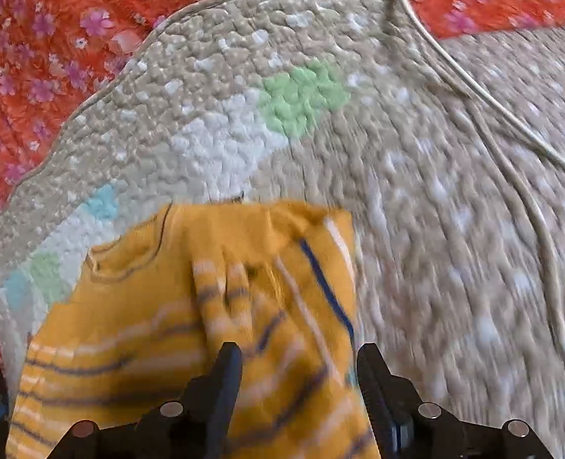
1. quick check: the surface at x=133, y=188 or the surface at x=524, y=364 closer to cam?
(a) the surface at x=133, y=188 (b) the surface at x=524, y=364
(b)
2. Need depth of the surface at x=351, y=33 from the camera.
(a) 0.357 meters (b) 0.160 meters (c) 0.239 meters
(c)
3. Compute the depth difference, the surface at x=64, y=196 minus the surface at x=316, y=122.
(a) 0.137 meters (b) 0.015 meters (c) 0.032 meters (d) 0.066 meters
(d)
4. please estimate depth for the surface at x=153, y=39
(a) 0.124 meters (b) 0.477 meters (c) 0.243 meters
(c)
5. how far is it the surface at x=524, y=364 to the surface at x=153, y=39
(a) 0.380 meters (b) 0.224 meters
(a)
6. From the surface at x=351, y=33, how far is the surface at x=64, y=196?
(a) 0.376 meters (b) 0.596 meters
(a)
